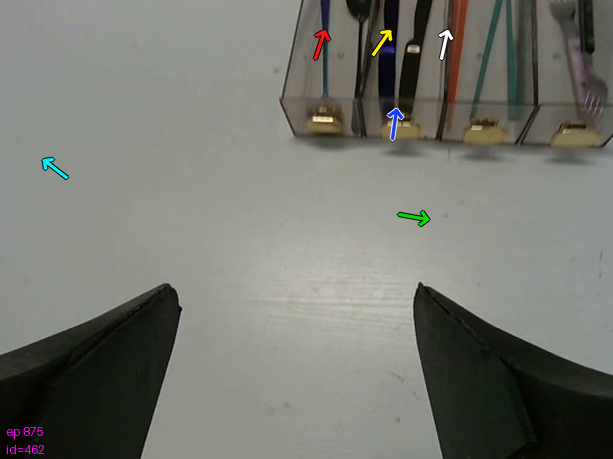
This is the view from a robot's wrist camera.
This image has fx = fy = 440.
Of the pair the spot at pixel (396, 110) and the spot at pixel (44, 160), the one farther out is the spot at pixel (44, 160).
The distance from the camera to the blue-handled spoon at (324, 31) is 53.7 centimeters.
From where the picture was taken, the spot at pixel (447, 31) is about 50.4 centimeters away.
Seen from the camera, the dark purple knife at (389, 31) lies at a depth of 51.5 centimeters.
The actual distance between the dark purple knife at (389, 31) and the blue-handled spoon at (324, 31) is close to 7.8 centimeters.
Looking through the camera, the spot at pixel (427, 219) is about 43.3 centimeters away.
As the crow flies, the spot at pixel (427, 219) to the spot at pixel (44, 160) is 46.9 centimeters.
